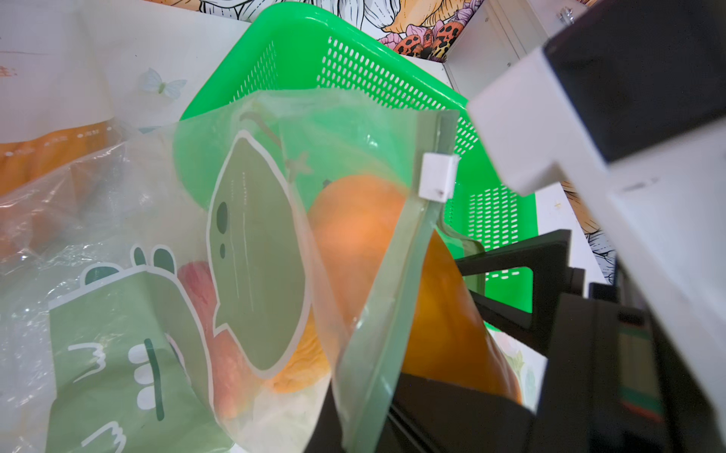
1. checking depth order, the point at [209, 19] or the point at [618, 188] nearer the camera?
The point at [618, 188]
2. Depth reading at the point at [442, 196]?
7.8 centimetres
3. Give me the depth of the point at [658, 367].
6.5 centimetres
4. How far away does the point at [388, 36] sit from the point where this was shot?
47.0 centimetres
5. Any idea how far the point at [442, 196] is from the point at [658, 367]?
6.7 centimetres
